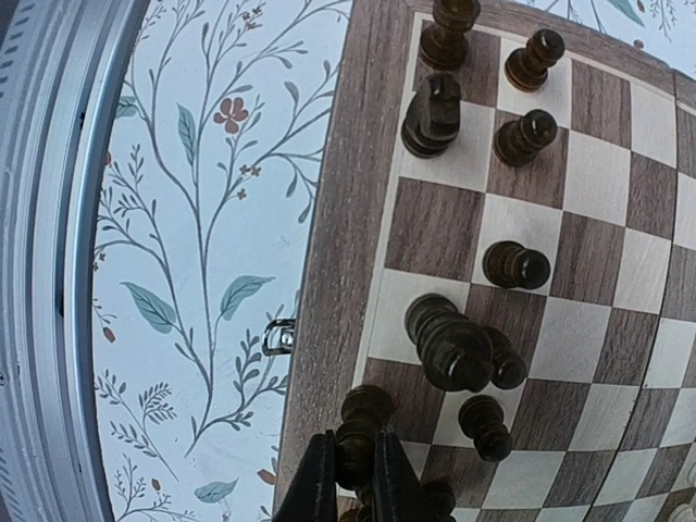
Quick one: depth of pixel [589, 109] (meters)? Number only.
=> 0.112
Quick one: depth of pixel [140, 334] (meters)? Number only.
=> 0.153
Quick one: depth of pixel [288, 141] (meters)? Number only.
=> 0.144
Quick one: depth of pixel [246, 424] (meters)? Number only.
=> 0.152
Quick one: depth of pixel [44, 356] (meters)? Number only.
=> 0.158
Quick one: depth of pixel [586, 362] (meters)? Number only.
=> 0.117
